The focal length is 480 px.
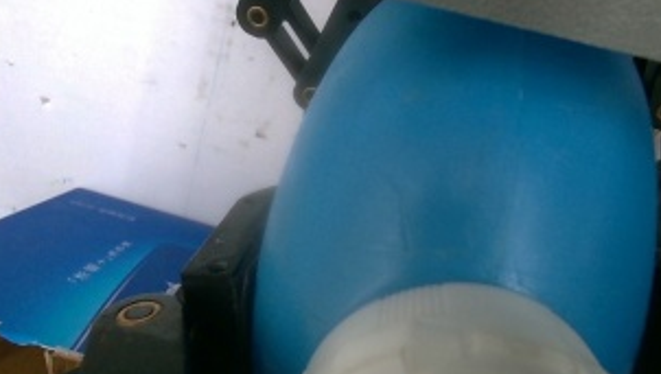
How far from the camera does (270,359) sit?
76 millimetres

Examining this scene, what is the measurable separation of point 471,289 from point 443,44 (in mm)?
36

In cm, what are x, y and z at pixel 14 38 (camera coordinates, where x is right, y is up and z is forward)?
(-21.6, 10.2, 34.7)

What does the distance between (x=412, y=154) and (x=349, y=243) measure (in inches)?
0.61

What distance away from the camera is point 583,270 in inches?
2.47

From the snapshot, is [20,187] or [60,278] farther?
[20,187]

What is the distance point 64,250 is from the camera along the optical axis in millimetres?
289

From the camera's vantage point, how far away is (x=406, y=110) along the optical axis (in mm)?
68

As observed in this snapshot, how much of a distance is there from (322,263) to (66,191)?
365 millimetres

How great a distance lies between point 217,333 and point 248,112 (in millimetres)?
277

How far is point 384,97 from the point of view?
0.070m

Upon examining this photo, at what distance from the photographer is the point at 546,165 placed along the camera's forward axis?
2.51 inches

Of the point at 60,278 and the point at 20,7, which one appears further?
the point at 20,7

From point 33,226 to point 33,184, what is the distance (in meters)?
0.089

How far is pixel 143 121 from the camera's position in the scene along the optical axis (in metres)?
0.353

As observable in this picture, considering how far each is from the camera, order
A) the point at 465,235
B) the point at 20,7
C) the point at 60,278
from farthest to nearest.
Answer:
the point at 20,7 → the point at 60,278 → the point at 465,235

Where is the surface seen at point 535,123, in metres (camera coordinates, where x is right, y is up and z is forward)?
(0.029, 0.009, 0.065)

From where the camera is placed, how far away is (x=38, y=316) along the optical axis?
232 mm

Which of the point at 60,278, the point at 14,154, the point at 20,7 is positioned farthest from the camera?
the point at 14,154

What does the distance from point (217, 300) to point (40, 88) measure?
346mm

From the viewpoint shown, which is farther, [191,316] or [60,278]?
[60,278]

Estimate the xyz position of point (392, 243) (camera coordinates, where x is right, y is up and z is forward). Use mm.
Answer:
(9, -8, 65)

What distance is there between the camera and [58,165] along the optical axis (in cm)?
37.1
